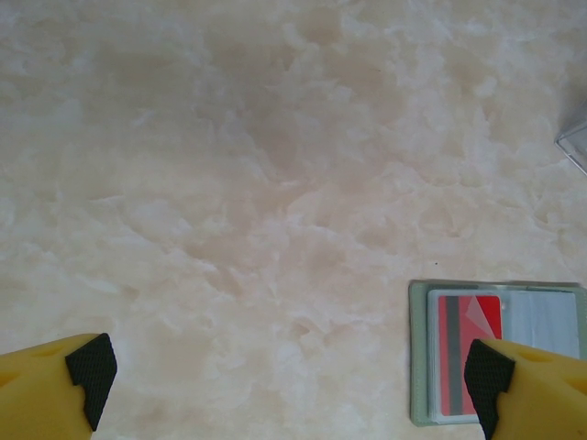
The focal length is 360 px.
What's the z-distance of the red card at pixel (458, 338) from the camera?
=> Approx. 26.8 cm.
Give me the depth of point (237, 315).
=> Approx. 25.5 cm.
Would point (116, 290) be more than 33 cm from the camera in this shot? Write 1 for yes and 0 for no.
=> 0
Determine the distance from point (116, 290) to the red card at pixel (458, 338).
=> Approx. 24.9 cm.
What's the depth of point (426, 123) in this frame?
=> Approx. 29.9 cm.
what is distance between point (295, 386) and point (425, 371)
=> Approx. 9.7 cm.
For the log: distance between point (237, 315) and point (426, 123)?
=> Approx. 21.6 cm.
